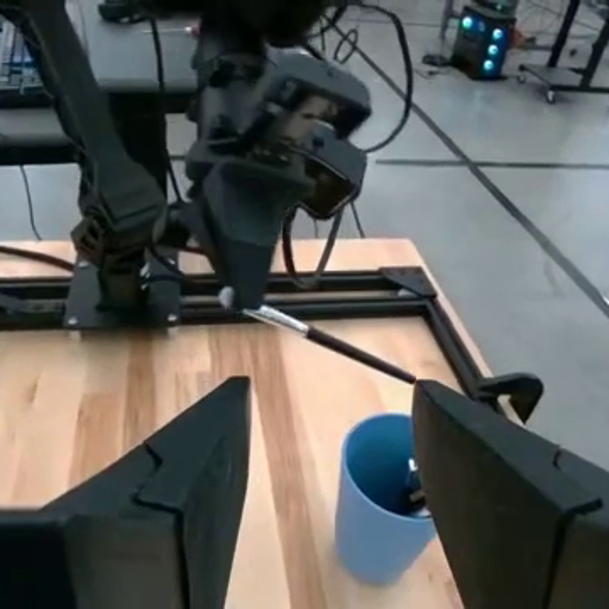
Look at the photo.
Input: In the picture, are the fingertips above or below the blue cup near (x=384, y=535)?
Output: above
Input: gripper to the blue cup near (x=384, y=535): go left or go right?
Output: right
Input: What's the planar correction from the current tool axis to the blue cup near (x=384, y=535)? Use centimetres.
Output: right: 5.7 and down: 21.3
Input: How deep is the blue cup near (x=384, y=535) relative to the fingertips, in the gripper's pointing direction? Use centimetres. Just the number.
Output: 19.2
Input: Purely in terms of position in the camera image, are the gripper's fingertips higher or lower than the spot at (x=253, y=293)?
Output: lower
